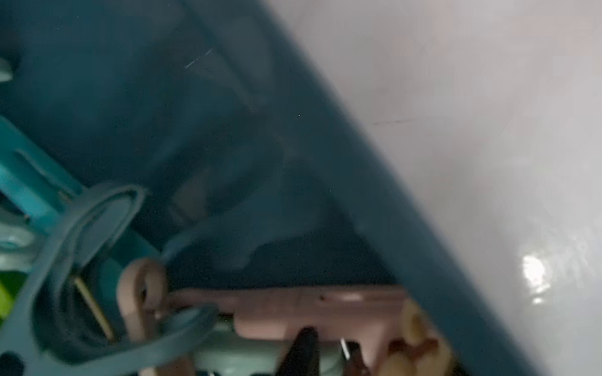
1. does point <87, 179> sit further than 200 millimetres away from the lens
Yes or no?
No.
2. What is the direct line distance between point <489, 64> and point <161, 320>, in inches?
4 inches.
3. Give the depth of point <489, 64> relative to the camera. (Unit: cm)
9 centimetres.
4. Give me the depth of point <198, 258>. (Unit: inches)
5 inches.
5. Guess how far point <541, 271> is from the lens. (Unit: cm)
11 centimetres.
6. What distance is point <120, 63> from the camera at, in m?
0.11 metres.
